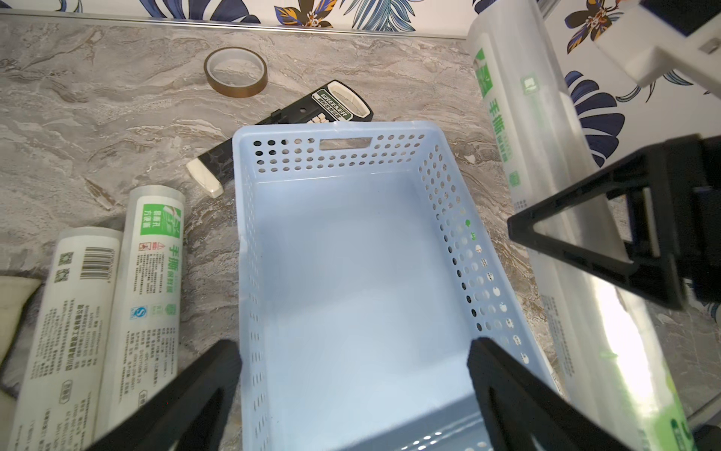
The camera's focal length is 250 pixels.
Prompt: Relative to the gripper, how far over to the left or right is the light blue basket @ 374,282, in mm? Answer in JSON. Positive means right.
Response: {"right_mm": 23}

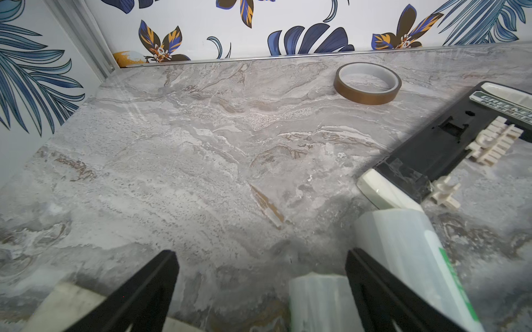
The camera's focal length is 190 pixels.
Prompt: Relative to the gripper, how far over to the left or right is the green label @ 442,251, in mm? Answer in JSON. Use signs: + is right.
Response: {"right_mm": 100}

